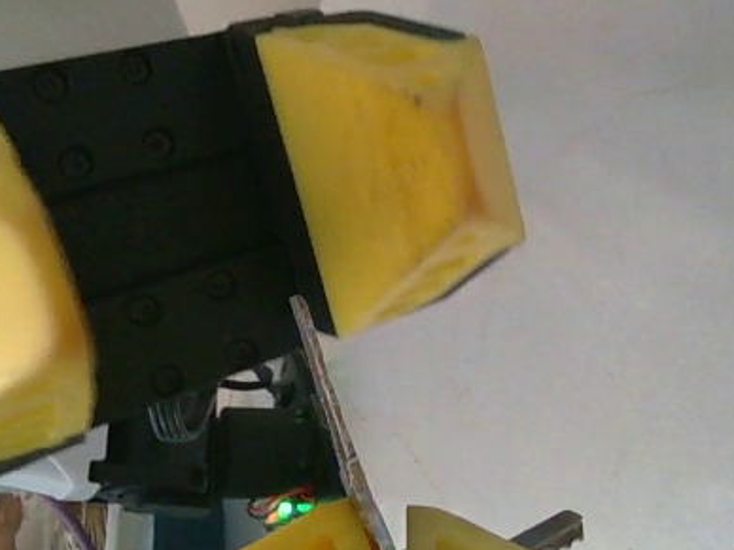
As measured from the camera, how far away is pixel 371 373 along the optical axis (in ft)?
1.446

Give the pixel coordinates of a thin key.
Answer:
[337, 433]

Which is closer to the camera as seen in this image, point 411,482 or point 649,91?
point 649,91

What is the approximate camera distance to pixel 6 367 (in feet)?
0.235

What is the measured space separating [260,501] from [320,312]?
0.430m

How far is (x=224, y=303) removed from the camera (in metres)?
0.152

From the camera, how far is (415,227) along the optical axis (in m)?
0.101

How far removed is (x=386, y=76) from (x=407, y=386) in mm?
305

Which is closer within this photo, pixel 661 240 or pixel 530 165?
pixel 661 240

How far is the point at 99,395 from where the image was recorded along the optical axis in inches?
5.54

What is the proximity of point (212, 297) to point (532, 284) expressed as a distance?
0.163 m

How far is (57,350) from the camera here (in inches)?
2.78

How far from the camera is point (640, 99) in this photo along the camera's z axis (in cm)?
23.5

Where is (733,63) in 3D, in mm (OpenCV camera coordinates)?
(99, -57, 199)

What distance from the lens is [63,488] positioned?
42.7 cm

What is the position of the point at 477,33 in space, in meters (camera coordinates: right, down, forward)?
(0.052, -0.114, 0.351)

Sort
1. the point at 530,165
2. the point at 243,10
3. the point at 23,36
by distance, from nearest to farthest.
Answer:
1. the point at 23,36
2. the point at 530,165
3. the point at 243,10

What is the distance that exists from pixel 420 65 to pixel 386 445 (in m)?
0.335
